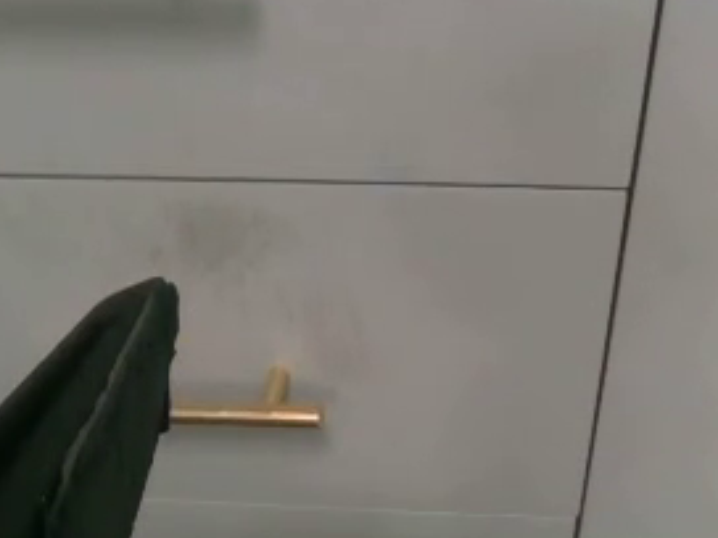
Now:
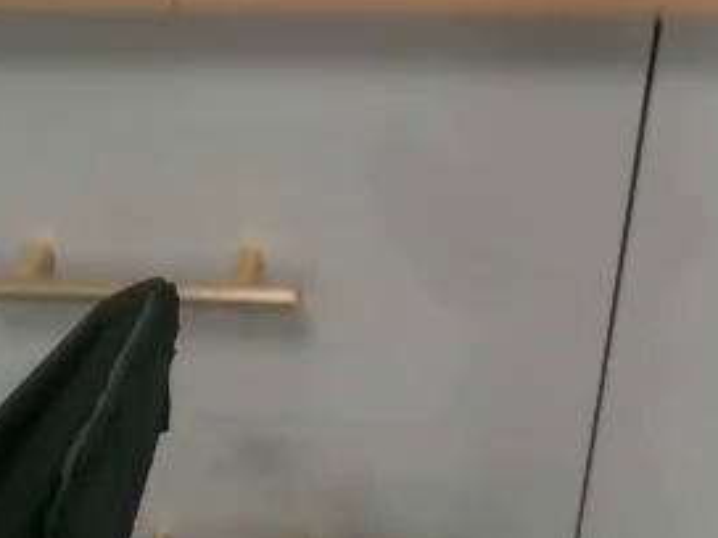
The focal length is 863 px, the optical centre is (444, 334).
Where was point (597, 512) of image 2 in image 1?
[619, 343]
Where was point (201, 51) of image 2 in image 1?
out of view
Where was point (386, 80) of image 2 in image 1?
out of view
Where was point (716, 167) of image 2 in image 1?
out of view
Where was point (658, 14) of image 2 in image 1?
out of view
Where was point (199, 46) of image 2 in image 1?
out of view
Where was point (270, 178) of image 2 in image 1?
out of view
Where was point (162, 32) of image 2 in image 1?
out of view
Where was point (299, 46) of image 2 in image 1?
out of view
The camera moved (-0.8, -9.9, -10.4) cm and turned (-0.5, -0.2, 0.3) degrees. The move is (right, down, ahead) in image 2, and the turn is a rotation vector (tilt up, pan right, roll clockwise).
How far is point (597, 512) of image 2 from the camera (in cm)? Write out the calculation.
Match in image 1: (619, 343)
Lens distortion: small
Without the rotation = (619, 343) rotated by (0.5, 0.2, -0.3) degrees = (622, 335)
Disparity in y = 335 − 512 = -177 px
Pixels from centre = 335 − 334 = 1 px
Depth = (focal length × move down − pixels from centre × move ahead) / disparity = (863 × (-9.9) − 1 × (-10.4)) / (-177) = (-8543.7 − (-10.4)) / (-177) = -8533.3 / (-177) = 48.2 cm
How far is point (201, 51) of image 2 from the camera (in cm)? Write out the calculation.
Match in image 1: out of view, so can't triangulate
Depth ≈ 28.4 cm
